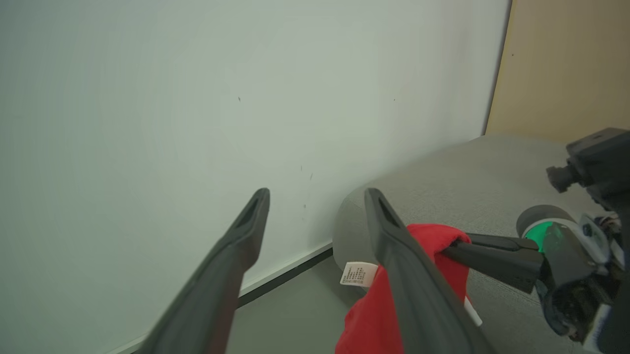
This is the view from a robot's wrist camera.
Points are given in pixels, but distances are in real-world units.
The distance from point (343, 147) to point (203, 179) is 0.44 metres.
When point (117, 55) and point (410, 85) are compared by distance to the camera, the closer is point (117, 55).
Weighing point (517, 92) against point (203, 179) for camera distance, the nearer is point (203, 179).
